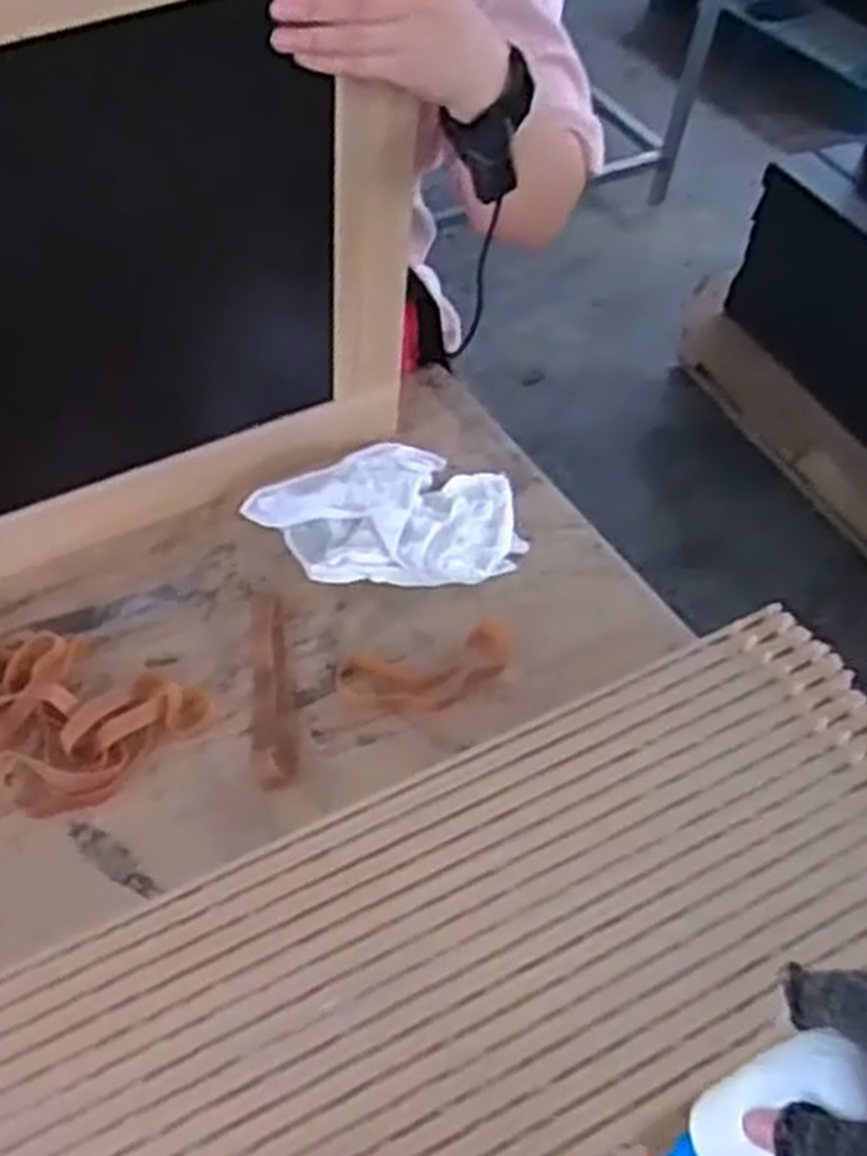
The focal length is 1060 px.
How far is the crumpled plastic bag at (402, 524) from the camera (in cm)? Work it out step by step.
Edges: (240, 513), (515, 513)
Physical size ≈ 23.7 cm
Size in pixels = 515 - 240 = 275 px
Depth = focal length · physical size / size in pixels = 1060 · 23.7 / 275 = 91.4 cm
